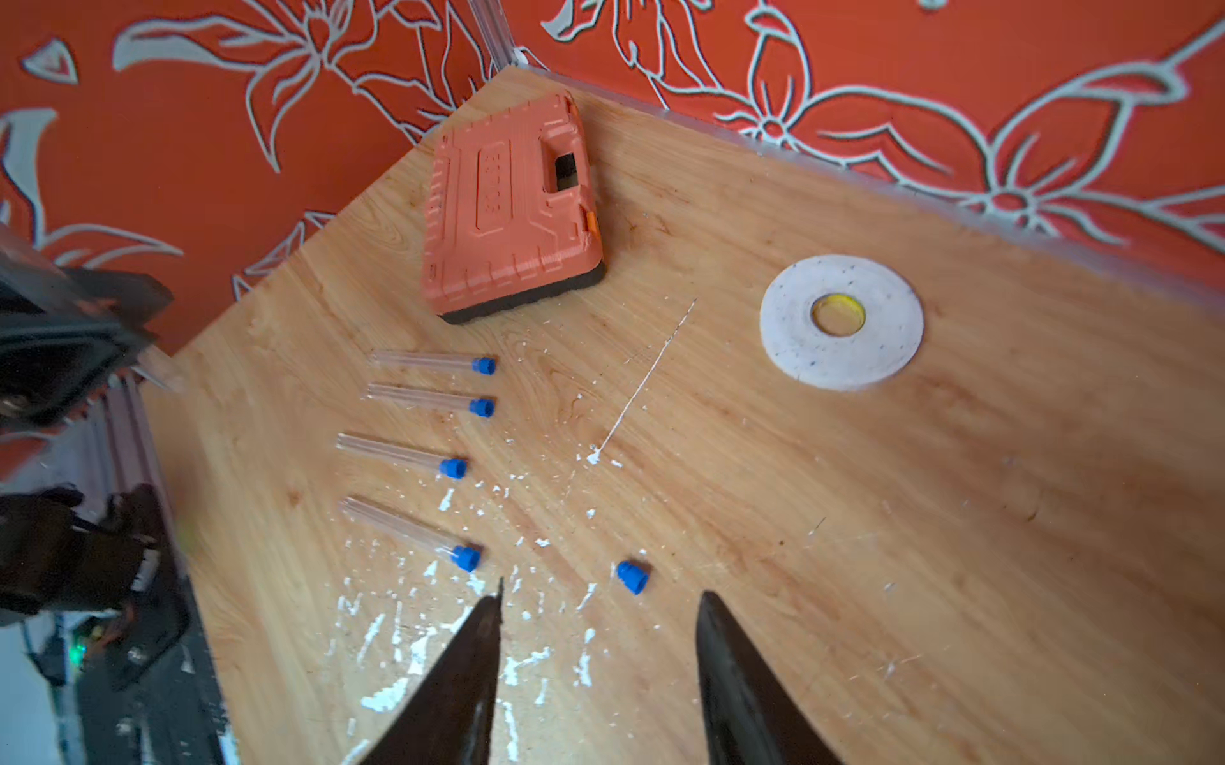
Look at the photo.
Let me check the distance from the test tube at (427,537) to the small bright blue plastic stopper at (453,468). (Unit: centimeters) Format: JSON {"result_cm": 5.8}
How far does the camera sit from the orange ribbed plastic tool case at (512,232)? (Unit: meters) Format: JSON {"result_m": 0.445}
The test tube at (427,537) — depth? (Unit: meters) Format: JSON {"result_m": 0.376}
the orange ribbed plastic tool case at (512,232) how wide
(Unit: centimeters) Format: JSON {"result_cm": 18.8}
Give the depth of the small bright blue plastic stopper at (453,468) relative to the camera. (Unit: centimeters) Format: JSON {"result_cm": 38.8}
